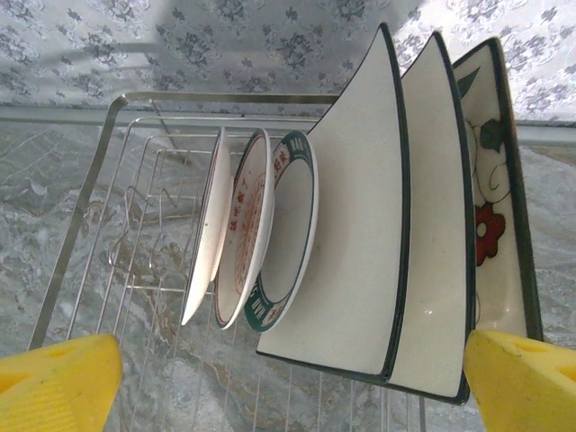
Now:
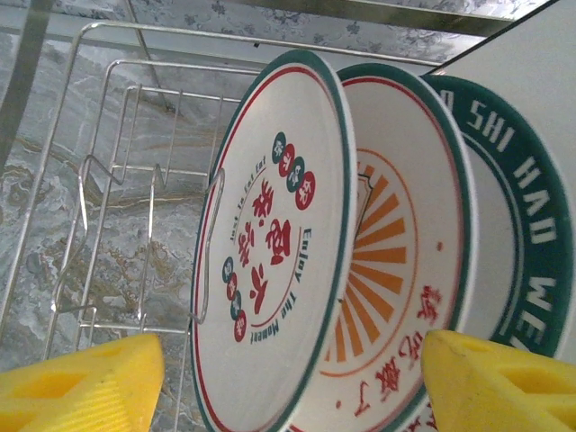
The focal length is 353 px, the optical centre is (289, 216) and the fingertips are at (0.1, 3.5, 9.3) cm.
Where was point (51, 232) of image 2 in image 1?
[114, 238]
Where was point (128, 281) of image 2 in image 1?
[156, 266]
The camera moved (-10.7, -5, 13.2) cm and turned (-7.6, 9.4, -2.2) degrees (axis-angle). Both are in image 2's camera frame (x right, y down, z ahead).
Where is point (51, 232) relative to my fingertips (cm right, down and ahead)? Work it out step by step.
In image 1: (114, 238)
Lens distortion: small
Without the rotation = (114, 238) rotated by (7.6, -9.4, 2.2) degrees = (34, 182)
Disparity in y = 182 - 232 = -50 px
Pixels from centre = 182 - 216 = -34 px
Depth = (focal length × move down - pixels from centre × move ahead) / disparity = (353 × (-5) - (-34) × 13.2) / (-50) = (-1765 - (-448.8)) / (-50) = -1316.2 / (-50) = 26.3 cm
Right of the camera ≈ -18.0 cm
Down from the camera ≈ 1.2 cm
Offset = (right, down, depth) - fingertips = (-18.0, 1.2, 26.3) - (0.1, 3.5, 9.3) = (-18.1, -2.3, 17.0) cm
Between the fingers? no
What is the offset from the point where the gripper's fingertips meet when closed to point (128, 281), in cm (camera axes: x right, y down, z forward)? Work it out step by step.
In image 1: (156, 266)
Lens distortion: small
Without the rotation = (156, 266) rotated by (7.6, -9.4, 2.2) degrees = (85, 214)
Disparity in y = 214 - 281 = -67 px
Pixels from centre = 214 - 216 = -2 px
Depth = (focal length × move down - pixels from centre × move ahead) / disparity = (353 × (-5) - (-2) × 13.2) / (-67) = (-1765 - (-26.4)) / (-67) = -1738.6 / (-67) = 25.9 cm
Right of the camera = (x - centre x) × depth / focal length = (128 - 289) × 25.9 / 353 = -11.8 cm
Down from the camera = (y - centre y) × depth / focal length = (281 - 216) × 25.9 / 353 = 4.8 cm
Offset = (right, down, depth) - fingertips = (-11.8, 4.8, 25.9) - (0.1, 3.5, 9.3) = (-11.9, 1.3, 16.6) cm
Between the fingers? no
